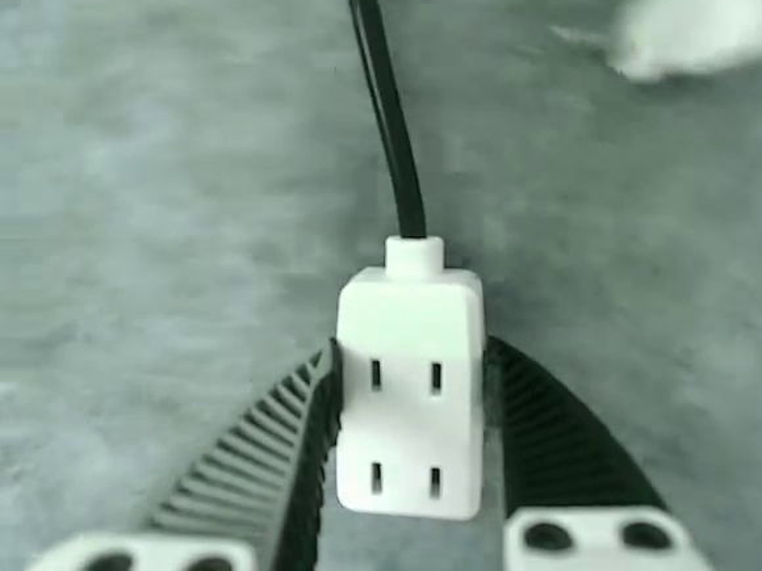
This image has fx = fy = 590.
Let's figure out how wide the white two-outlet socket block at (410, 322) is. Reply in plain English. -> The width of the white two-outlet socket block at (410, 322) is 2.7 cm.
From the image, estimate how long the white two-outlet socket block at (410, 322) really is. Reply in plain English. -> Measured along its longest side, the white two-outlet socket block at (410, 322) is about 5.5 cm.
